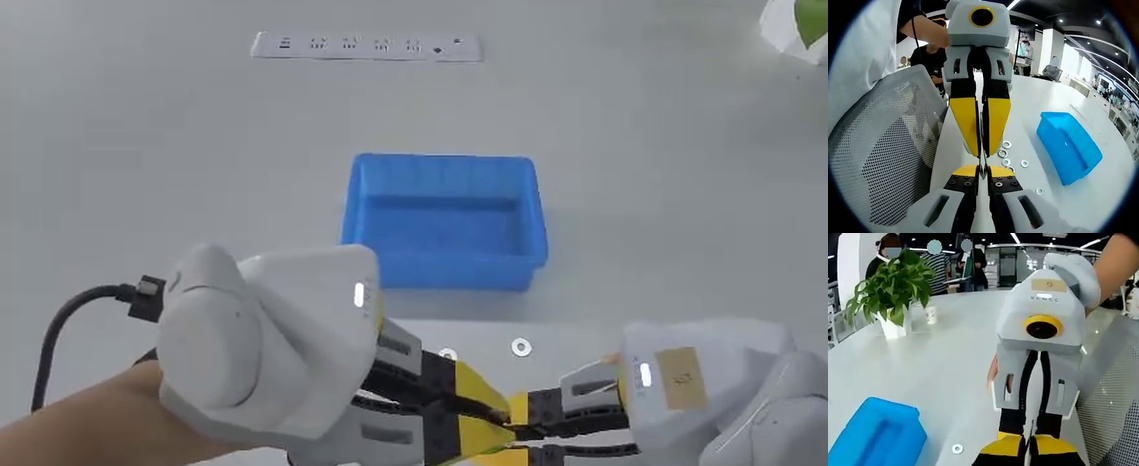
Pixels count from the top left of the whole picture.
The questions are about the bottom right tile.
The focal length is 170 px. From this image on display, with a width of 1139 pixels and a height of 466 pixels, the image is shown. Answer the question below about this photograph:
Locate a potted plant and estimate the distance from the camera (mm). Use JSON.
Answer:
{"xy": [893, 285], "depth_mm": 475}

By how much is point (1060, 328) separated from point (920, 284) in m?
0.573

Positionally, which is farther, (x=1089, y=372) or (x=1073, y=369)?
(x=1089, y=372)

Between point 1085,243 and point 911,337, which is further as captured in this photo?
point 1085,243

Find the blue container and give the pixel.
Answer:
(872, 455)

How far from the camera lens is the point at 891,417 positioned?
9.33 inches

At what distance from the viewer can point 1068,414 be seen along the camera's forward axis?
0.127 m

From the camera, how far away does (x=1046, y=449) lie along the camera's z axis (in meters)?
0.078

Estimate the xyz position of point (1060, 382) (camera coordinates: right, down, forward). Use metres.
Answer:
(0.069, 0.031, 0.141)

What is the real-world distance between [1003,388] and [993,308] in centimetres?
79.8

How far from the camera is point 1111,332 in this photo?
22.2 centimetres

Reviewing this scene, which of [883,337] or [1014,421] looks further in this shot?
[883,337]

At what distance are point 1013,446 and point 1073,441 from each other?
14.9 cm

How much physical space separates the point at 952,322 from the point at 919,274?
0.848 ft

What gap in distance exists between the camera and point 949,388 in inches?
12.83

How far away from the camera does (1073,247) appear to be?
4.627m

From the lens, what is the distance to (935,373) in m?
0.383

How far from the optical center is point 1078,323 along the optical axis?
108 millimetres

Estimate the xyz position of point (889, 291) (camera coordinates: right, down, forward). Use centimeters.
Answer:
(-31.0, -18.0, 46.2)
